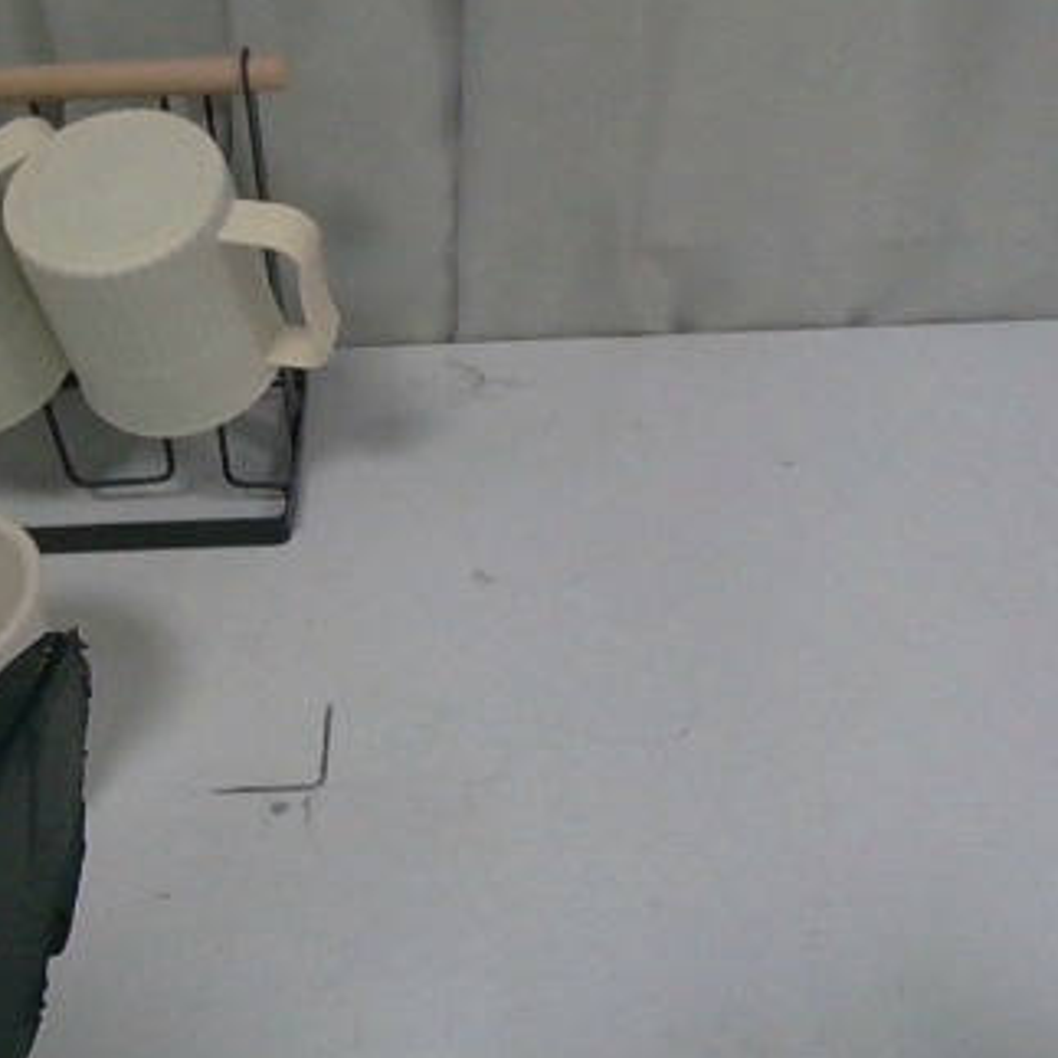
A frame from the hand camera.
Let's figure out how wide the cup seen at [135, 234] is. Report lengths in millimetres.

~86 mm

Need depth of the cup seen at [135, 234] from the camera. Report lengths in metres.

~0.417 m

